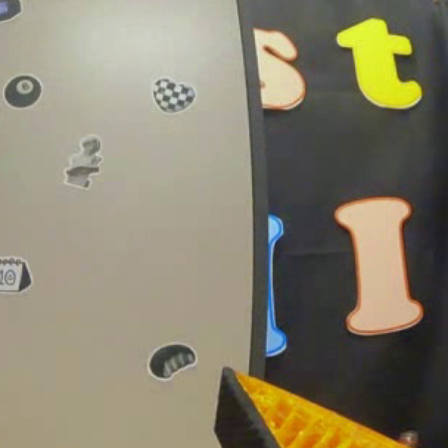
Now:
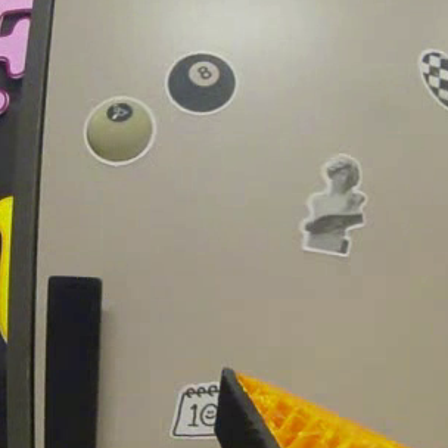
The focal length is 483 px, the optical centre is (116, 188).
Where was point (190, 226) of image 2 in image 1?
[5, 167]
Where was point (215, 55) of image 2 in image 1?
[33, 76]
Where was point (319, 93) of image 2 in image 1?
[87, 99]
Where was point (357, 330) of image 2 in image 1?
[92, 230]
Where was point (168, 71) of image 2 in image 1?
[6, 84]
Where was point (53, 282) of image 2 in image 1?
out of view
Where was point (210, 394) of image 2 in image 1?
[9, 262]
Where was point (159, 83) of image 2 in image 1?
[0, 90]
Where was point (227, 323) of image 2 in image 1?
[20, 221]
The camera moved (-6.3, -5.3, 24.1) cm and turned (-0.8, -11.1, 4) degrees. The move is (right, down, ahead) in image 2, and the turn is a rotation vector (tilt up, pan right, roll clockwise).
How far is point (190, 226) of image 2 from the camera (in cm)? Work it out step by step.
In image 1: (5, 167)
Lens distortion: too large to triangulate
Depth by eye ~ 27.7 cm
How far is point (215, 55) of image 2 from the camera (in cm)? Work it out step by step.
In image 1: (33, 76)
Lens distortion: too large to triangulate
Depth by eye ~ 29.5 cm
